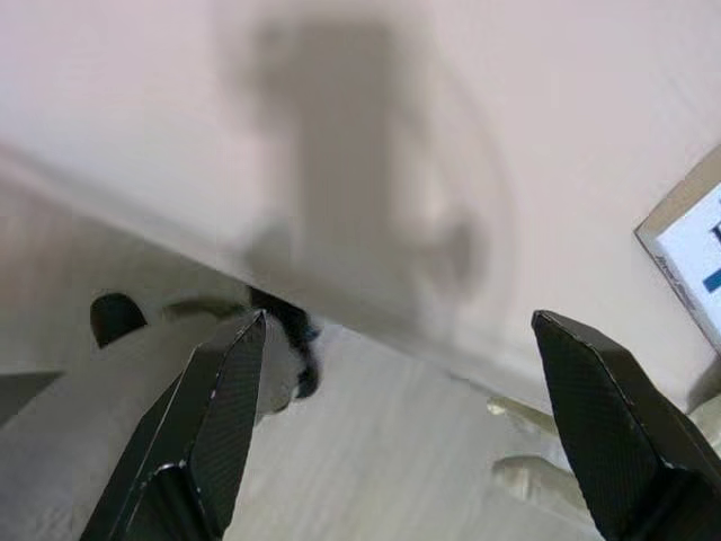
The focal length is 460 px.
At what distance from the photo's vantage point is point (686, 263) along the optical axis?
17.7 cm

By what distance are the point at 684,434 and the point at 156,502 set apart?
0.078 metres

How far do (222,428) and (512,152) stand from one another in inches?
5.58

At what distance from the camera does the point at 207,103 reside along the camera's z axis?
0.494 ft

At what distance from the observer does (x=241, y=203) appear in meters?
0.160

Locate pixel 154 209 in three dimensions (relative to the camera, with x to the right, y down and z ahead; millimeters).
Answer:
(-72, -18, 155)

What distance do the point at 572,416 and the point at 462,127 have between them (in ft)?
0.364

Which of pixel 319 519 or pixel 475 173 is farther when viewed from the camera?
pixel 319 519

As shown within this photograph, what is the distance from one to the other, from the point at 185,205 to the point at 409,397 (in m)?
0.591

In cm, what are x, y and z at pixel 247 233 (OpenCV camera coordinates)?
(-4.2, -1.0, 16.3)

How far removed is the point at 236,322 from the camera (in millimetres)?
102

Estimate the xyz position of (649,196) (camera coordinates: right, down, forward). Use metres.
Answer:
(0.113, -0.026, 0.179)

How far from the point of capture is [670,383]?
19.9 centimetres

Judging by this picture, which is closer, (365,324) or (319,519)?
(365,324)

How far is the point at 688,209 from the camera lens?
173 millimetres

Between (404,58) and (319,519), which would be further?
(319,519)

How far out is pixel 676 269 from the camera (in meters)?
0.177

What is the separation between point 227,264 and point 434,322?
8.2 cm

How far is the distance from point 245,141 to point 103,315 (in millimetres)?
534

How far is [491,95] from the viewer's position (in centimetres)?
16.6

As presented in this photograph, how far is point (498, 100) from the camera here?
0.546ft
